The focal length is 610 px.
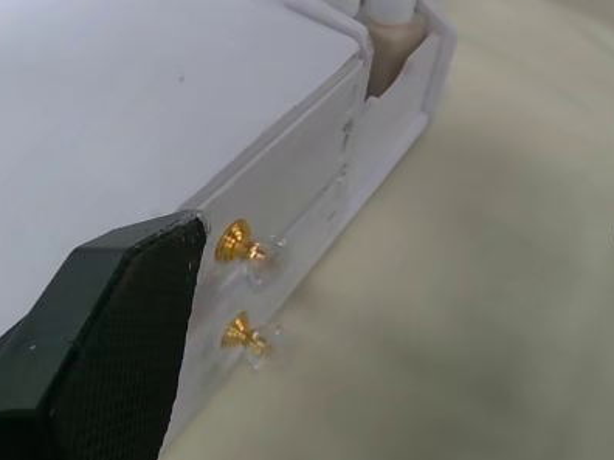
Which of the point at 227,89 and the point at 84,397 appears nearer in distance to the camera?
the point at 84,397

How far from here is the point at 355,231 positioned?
30.5 centimetres

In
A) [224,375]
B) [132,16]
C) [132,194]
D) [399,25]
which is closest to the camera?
[132,194]

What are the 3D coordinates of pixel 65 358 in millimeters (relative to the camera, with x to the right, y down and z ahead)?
(-23, 12, 63)

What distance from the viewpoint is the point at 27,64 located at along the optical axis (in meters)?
0.184

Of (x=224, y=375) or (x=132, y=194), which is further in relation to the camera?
(x=224, y=375)

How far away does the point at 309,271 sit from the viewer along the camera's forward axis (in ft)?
0.936

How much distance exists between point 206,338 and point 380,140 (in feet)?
0.455

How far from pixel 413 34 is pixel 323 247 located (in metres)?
0.114

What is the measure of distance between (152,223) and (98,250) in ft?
0.049

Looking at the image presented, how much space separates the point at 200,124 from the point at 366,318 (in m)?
0.132

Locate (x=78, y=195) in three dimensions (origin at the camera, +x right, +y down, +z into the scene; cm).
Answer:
(-5.6, -0.9, 15.4)

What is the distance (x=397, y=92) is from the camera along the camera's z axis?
0.292 meters

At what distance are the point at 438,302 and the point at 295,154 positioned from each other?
12.0 centimetres

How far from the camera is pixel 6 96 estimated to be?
6.90 inches

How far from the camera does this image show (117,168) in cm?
16.1

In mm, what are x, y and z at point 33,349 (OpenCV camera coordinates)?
(-27, 12, 64)

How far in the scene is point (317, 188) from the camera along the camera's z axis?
0.748 ft

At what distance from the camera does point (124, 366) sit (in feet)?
0.239

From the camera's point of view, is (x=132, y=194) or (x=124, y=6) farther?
(x=124, y=6)

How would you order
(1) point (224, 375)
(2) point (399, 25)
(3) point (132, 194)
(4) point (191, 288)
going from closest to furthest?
(4) point (191, 288) → (3) point (132, 194) → (1) point (224, 375) → (2) point (399, 25)

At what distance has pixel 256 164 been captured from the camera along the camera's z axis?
17.5 centimetres

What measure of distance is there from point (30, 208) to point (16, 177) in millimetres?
12
